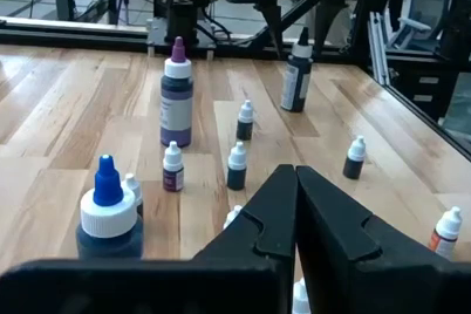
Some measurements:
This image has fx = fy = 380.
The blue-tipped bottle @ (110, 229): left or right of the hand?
left
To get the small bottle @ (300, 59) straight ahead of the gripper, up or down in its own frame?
down
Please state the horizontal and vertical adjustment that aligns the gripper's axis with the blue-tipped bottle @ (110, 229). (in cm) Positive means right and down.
[-8.9, 6.1]
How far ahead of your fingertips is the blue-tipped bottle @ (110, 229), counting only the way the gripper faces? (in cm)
6.4
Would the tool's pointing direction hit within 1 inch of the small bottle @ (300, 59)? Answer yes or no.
no
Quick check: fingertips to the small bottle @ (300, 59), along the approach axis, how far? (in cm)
41.0
